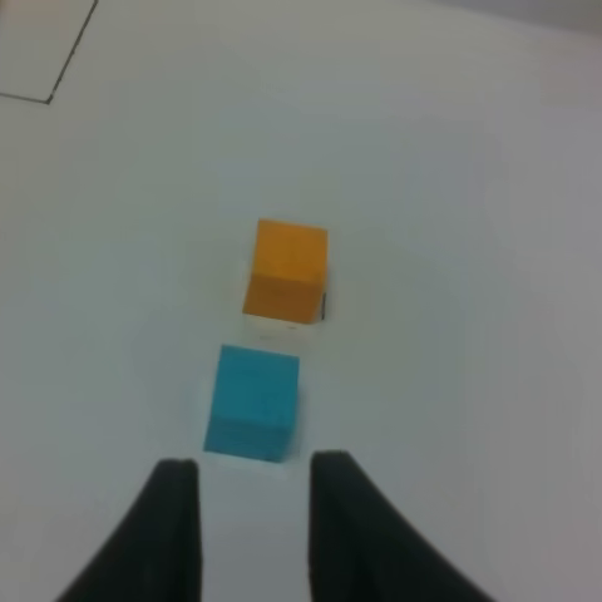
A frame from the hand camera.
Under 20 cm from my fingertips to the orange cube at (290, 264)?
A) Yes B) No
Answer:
B
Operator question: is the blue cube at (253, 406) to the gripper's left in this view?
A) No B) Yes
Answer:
A
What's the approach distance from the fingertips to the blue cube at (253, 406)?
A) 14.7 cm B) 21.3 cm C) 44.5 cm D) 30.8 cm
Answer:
B
